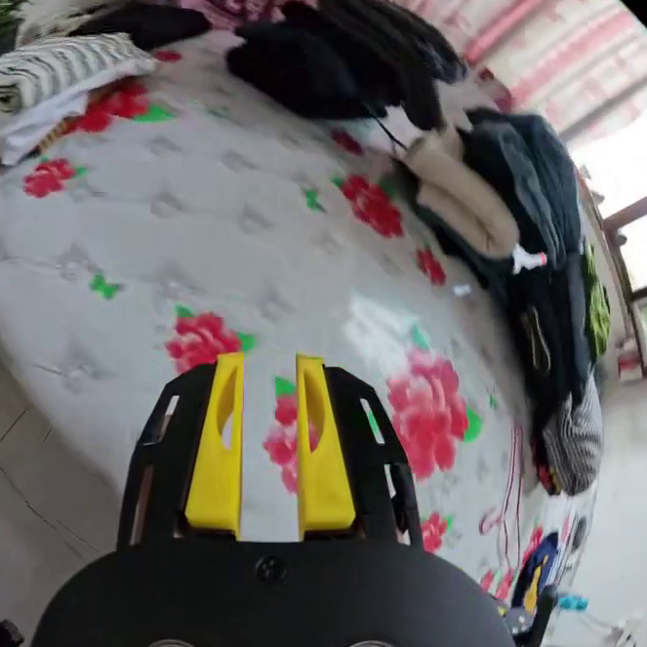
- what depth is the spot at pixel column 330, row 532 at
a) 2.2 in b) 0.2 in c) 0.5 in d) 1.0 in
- a) 2.2 in
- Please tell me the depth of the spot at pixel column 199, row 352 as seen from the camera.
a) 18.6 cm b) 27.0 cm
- b) 27.0 cm
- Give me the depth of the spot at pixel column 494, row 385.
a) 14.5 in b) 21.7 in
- b) 21.7 in
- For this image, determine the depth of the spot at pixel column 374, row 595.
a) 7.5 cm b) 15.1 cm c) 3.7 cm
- c) 3.7 cm
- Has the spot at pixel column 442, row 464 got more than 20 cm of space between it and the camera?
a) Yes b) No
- a) Yes
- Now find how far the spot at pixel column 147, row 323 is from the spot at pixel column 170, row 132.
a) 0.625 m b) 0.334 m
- b) 0.334 m
